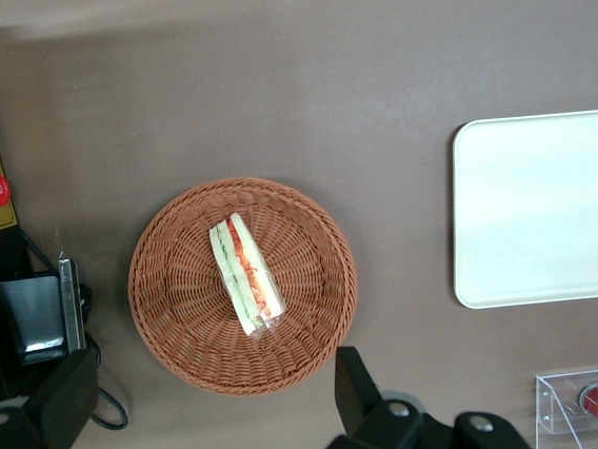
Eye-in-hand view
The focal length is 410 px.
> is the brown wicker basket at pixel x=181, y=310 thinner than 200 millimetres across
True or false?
False
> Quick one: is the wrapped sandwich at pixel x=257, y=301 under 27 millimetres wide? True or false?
False
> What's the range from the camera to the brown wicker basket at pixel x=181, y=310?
Depth: 572 millimetres.
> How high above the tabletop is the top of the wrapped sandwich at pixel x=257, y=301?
Its top is 129 millimetres up.
